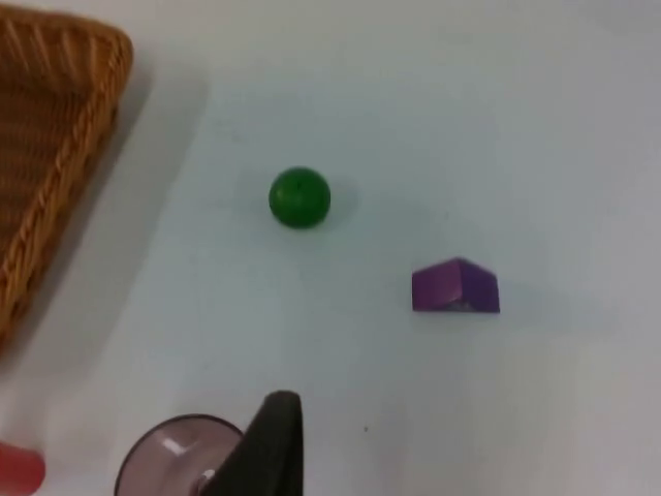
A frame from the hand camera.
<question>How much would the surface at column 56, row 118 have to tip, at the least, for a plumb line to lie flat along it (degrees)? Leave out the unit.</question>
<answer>88</answer>
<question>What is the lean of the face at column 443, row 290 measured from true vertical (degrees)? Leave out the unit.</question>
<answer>37</answer>
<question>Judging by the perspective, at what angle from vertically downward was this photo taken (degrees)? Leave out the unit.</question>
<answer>28</answer>
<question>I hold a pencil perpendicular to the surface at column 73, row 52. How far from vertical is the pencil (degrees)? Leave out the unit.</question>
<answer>73</answer>
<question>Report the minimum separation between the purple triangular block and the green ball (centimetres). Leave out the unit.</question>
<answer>7.4</answer>
